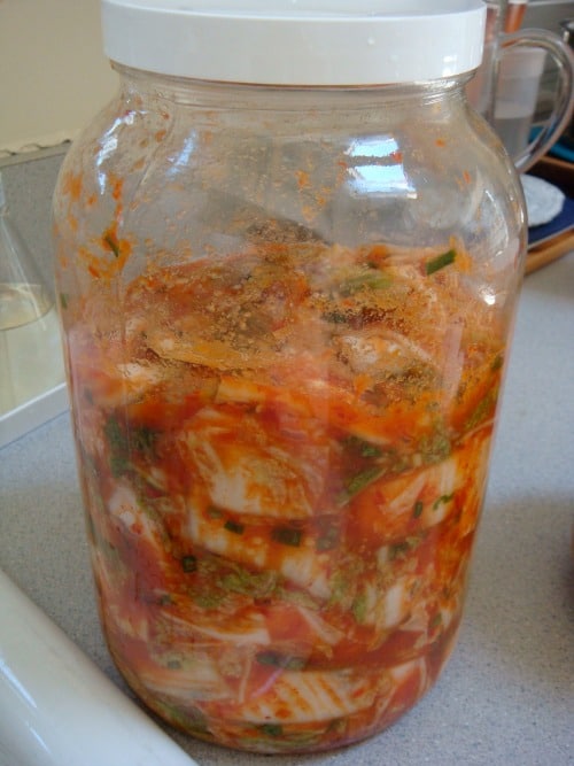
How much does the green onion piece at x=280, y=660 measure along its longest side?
1.8 cm
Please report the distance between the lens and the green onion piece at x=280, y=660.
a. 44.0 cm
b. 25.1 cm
a. 44.0 cm
